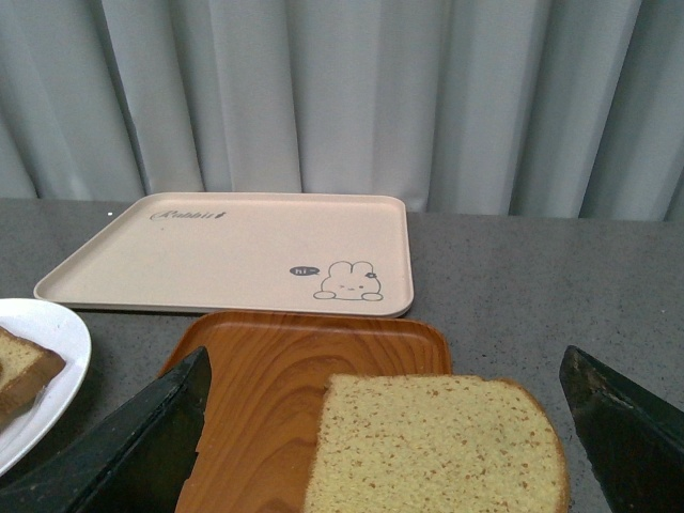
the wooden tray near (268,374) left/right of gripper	Left
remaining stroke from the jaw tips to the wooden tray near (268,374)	17.4 centimetres
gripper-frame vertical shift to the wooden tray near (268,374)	18.0 centimetres down
